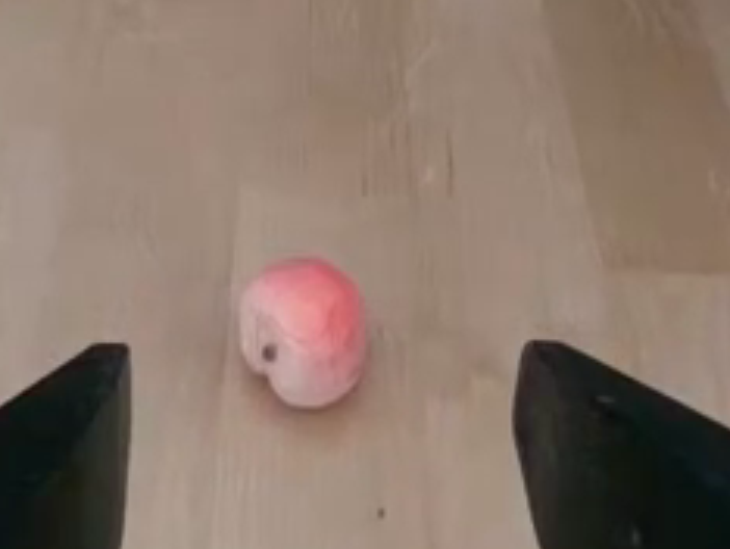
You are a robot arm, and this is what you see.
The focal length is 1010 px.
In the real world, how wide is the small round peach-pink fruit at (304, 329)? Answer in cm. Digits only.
2.9

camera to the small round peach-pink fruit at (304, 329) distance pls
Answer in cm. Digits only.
22.0

